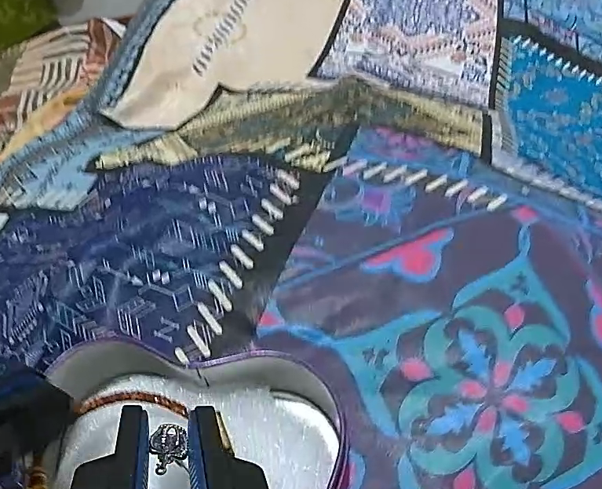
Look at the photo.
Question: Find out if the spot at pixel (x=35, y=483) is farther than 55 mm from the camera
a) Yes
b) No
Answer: a)

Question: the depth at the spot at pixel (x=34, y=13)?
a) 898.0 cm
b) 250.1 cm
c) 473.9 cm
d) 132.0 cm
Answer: d)

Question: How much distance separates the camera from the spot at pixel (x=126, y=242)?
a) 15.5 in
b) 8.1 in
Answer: b)

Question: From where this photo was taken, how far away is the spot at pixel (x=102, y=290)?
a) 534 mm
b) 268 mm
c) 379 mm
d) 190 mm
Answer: d)

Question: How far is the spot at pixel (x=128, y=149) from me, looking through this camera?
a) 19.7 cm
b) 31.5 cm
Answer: b)

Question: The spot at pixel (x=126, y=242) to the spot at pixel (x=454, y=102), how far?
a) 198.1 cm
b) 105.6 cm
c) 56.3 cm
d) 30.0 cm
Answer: d)

